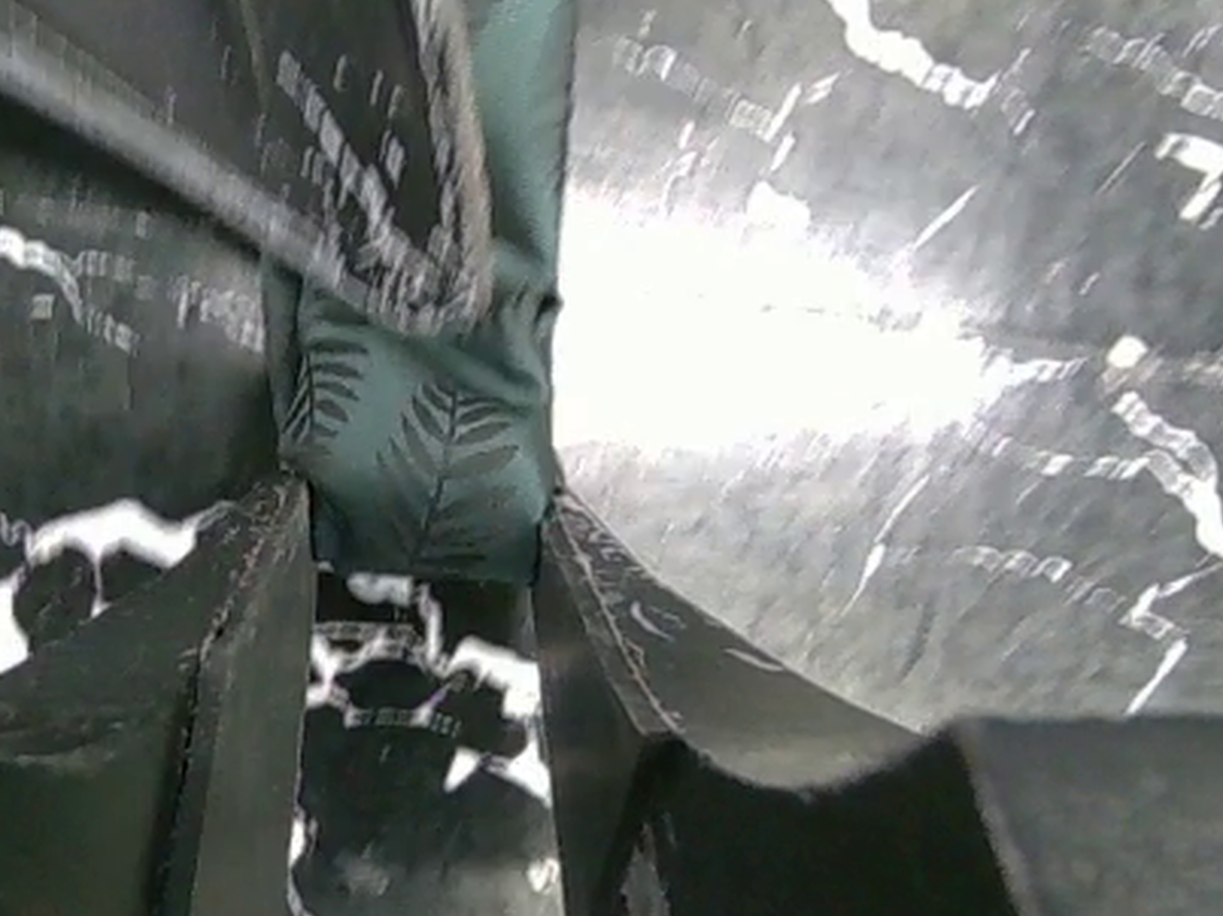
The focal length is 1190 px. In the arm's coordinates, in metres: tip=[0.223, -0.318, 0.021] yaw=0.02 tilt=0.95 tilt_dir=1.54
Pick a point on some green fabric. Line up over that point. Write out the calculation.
Green fabric: pixel (420, 438)
Going straight down, the gripper lands at: (431, 512)
Error right in the picture: about -0.002 m
Error up in the picture: about 0.009 m
Picture right, in the arm's axes = (cos(yaw), sin(yaw)) = (cos(0.02), sin(0.02)) = (1.000, 0.020)
Picture up, in the arm's axes = (-sin(yaw), cos(yaw)) = (-0.020, 1.000)
Move = error right * picture right + error up * picture up = -0.002 * (1.000, 0.020) + 0.009 * (-0.020, 1.000) = (-0.002, 0.009) m
Target = tip + move = (0.223, -0.318) + (-0.002, 0.009) = (0.221, -0.309) m
Length of the move = sqrt((-0.002)^2 + 0.009^2) = 0.009 m
Lined up before the move (within 0.02 m)? 0.009 < 0.02, so yes
